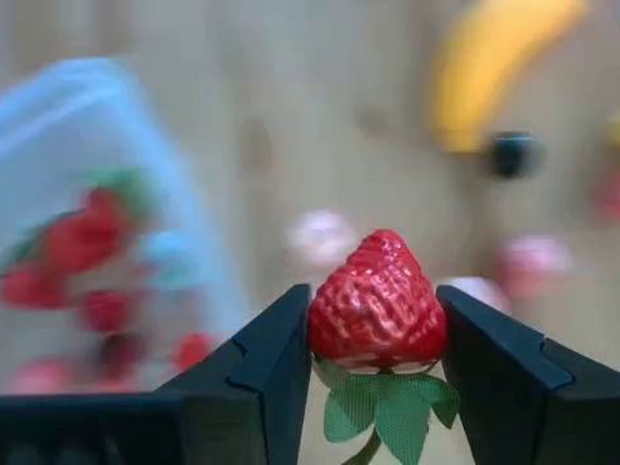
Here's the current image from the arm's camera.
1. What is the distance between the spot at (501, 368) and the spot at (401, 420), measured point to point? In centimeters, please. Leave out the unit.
2.7
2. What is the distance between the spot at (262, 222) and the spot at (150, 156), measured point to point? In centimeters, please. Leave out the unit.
8.0
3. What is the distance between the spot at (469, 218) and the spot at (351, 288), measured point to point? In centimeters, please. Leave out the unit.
14.8
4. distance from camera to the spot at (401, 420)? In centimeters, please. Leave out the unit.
8.7
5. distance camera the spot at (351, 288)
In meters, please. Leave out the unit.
0.087
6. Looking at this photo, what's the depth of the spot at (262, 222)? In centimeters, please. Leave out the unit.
23.8
